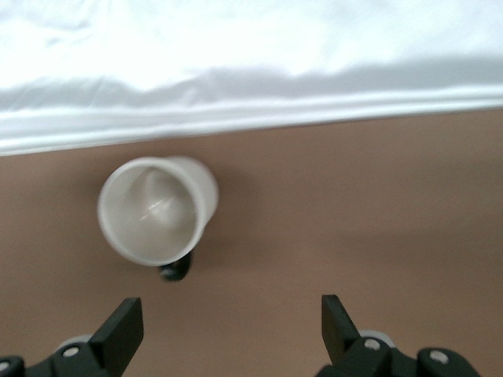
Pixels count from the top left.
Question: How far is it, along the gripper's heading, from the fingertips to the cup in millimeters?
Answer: About 183 mm

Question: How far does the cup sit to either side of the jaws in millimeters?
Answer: Left: 94 mm

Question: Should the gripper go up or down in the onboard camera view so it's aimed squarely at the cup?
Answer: Up

